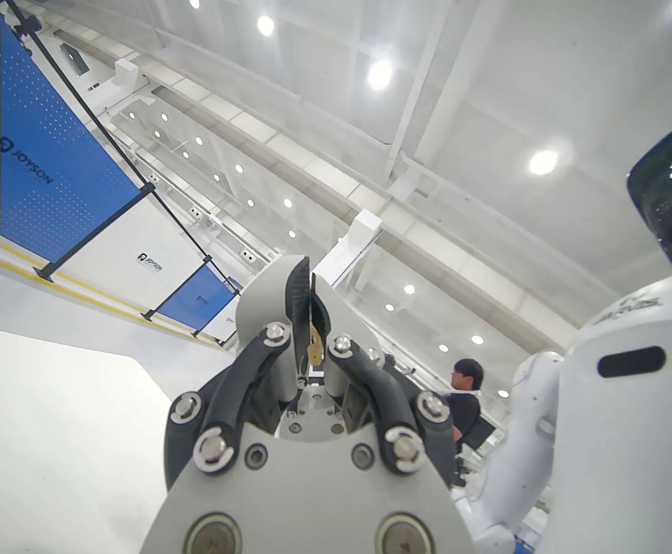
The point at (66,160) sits 146.9 centimetres from the camera.
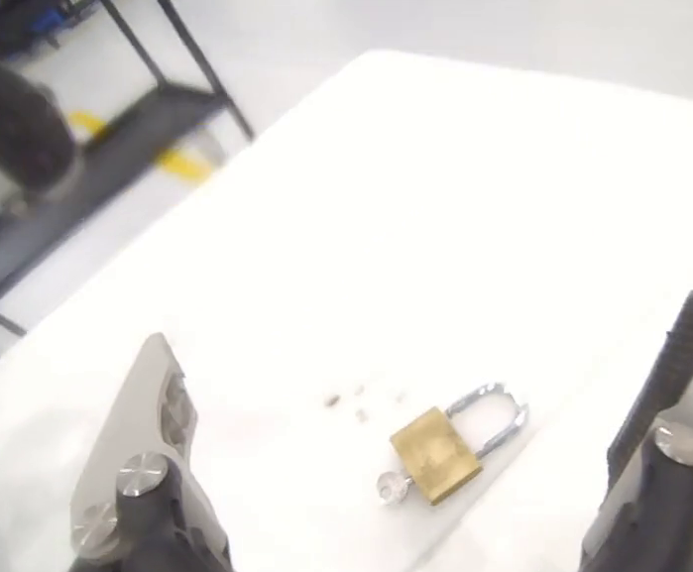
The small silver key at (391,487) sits 26.1 centimetres from the camera.
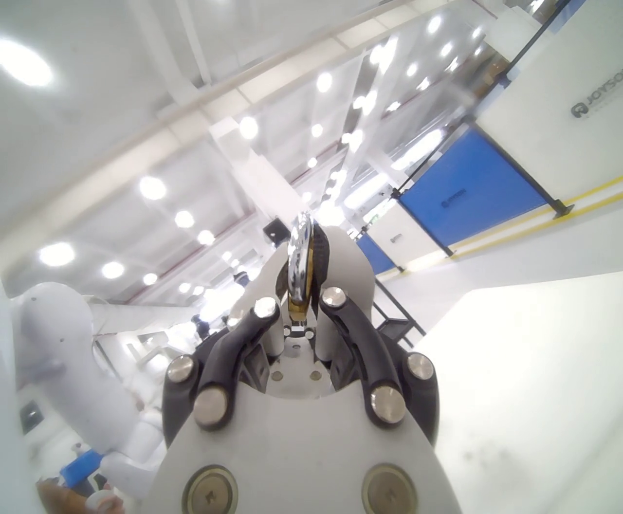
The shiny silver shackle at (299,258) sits 10.8 centimetres from the camera.
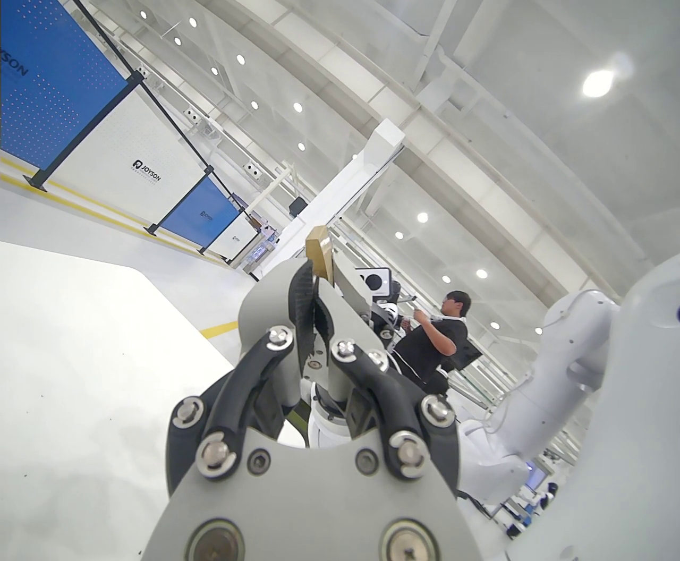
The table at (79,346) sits 31.7 centimetres from the camera.
